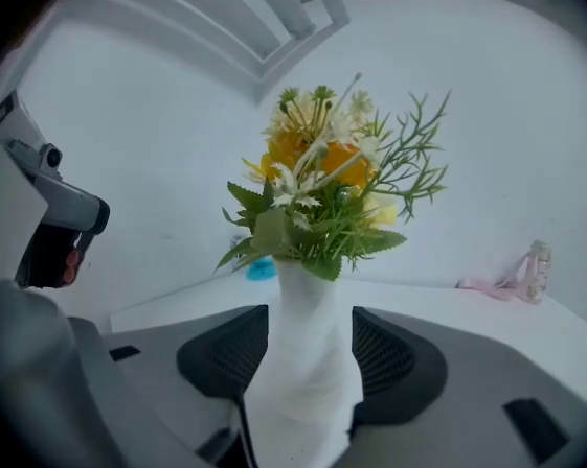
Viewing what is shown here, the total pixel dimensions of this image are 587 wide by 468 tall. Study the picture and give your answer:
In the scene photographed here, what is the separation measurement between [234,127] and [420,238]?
0.847m

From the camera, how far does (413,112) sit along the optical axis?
36.1 centimetres

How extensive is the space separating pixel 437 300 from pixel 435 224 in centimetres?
23.6

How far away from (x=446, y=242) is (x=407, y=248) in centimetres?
13.0

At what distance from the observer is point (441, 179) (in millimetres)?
355

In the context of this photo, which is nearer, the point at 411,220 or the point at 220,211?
the point at 411,220

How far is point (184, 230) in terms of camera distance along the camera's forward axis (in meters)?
0.482

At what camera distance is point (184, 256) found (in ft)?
1.585

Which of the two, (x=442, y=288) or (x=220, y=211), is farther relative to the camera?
(x=220, y=211)

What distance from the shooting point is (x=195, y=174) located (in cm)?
49.8

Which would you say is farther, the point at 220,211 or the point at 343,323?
the point at 220,211

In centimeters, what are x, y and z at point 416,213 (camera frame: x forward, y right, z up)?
(40.9, 38.7, 6.5)

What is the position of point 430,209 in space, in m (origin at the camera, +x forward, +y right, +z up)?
(0.385, 0.425, 0.077)

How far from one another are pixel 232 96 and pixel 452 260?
3.558 feet

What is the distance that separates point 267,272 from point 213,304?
0.795 ft

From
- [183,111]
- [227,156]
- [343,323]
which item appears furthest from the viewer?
[227,156]

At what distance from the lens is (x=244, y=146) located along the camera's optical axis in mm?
664

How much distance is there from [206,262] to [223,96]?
27.29 inches

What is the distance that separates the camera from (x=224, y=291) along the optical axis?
18.51 inches

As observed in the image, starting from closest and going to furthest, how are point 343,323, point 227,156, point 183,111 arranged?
1. point 343,323
2. point 183,111
3. point 227,156

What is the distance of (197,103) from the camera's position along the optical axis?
44.9cm

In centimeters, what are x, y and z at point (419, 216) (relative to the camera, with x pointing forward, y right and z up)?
(40.7, 39.4, 5.4)

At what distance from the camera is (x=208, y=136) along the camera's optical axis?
1.696 feet
